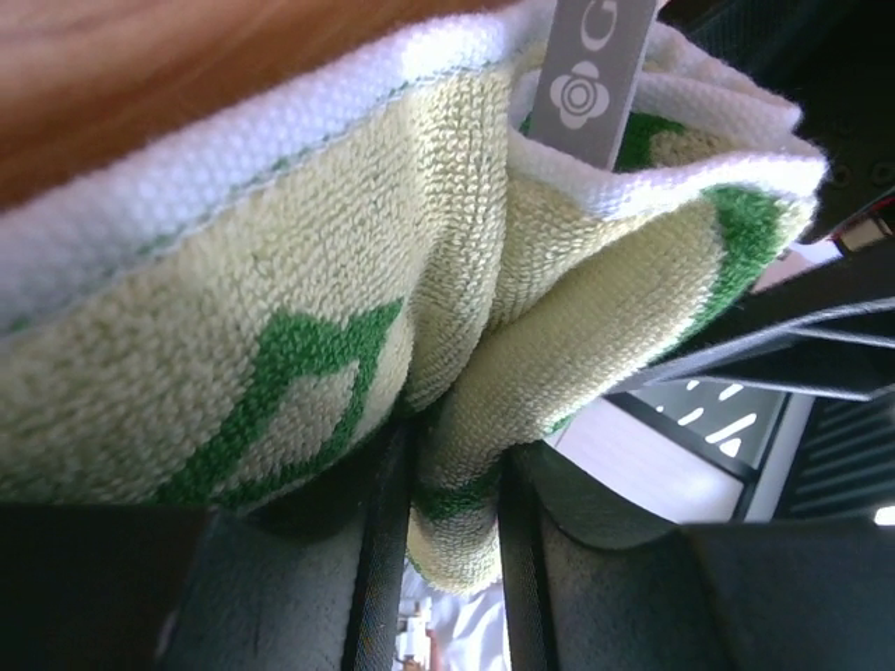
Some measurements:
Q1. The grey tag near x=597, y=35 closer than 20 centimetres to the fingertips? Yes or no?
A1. Yes

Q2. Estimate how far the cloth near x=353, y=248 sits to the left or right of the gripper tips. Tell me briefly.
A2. Estimate: 1.4 centimetres to the left.

